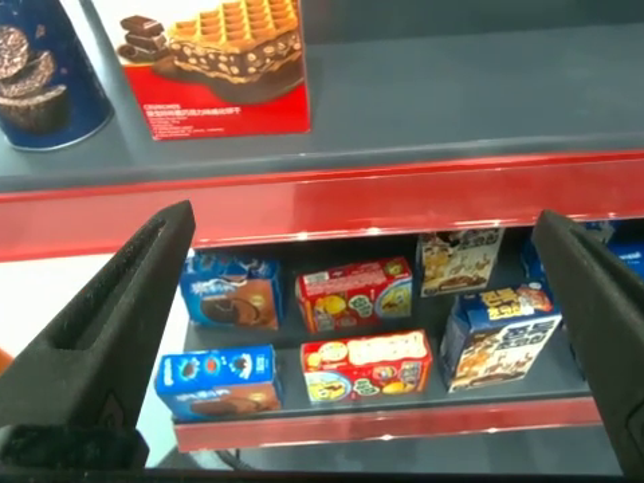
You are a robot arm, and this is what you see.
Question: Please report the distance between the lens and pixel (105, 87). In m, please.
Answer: Its depth is about 0.298 m.

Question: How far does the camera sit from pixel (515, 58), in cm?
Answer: It's 30.3 cm away.

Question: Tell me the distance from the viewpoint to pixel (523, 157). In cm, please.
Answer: Around 24.0 cm.

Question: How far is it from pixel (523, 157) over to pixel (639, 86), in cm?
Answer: Estimated: 10.9 cm.

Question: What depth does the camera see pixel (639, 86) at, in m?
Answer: Around 0.272 m.

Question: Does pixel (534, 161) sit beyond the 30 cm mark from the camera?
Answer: no

